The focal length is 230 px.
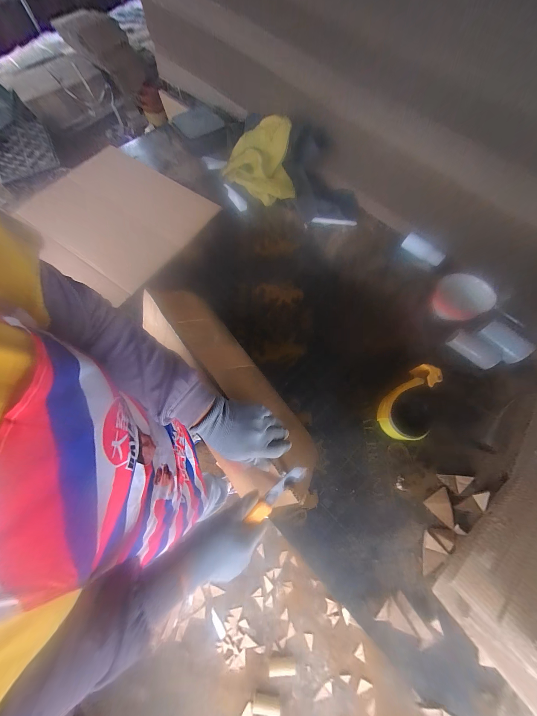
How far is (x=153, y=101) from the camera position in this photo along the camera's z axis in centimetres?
163.7

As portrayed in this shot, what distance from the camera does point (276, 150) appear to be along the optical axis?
28.67 inches

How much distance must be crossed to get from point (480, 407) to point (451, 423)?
0.082 meters

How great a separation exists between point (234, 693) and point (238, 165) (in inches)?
74.86

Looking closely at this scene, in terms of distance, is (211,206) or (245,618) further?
(245,618)

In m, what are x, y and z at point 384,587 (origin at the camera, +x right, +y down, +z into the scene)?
(0.217, 0.429, 0.426)

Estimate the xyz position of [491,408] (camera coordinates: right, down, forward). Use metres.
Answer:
(0.523, 0.120, 0.536)

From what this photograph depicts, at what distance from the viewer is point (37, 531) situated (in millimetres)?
154

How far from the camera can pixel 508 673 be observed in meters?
0.366

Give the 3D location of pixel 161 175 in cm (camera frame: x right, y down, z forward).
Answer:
(-36.3, -61.5, 77.1)

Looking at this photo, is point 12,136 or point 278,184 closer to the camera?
point 278,184

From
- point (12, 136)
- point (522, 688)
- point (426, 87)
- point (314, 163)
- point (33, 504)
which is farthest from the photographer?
point (12, 136)

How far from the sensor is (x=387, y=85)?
0.508 m

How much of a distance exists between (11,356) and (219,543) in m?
0.321

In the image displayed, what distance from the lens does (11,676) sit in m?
0.140

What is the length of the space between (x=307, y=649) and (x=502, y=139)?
6.662ft

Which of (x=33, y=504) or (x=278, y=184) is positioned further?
(x=278, y=184)

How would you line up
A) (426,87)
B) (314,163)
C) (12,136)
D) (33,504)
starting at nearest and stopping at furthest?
(33,504) < (426,87) < (314,163) < (12,136)

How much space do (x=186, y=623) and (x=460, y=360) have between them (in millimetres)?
1426

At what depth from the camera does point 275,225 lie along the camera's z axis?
73.3 centimetres

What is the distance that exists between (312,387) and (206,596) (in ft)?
3.625

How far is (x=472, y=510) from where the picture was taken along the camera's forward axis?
1.535 ft

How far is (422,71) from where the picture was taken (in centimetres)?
49.7
